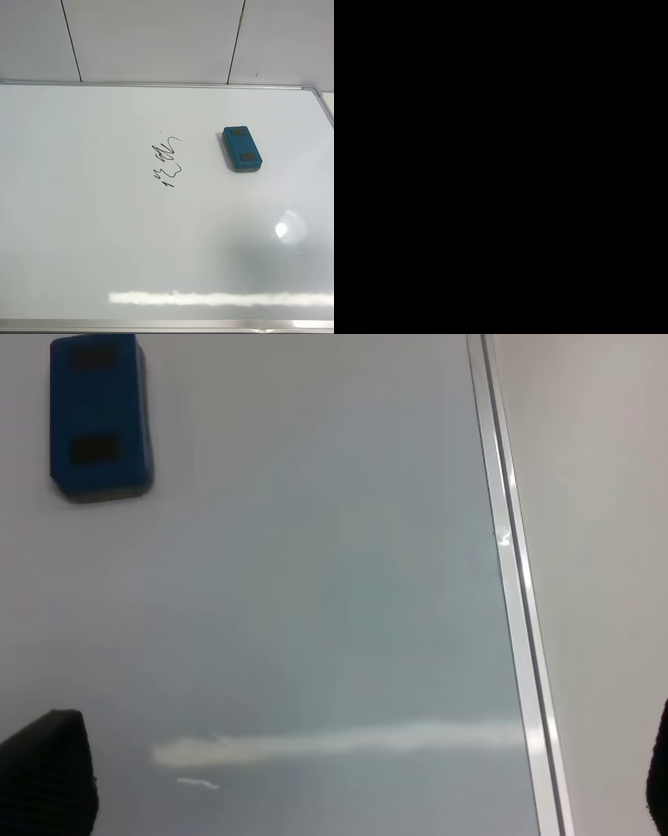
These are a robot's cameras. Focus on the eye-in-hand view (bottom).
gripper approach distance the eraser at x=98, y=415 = 13 inches
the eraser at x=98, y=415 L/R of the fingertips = Left
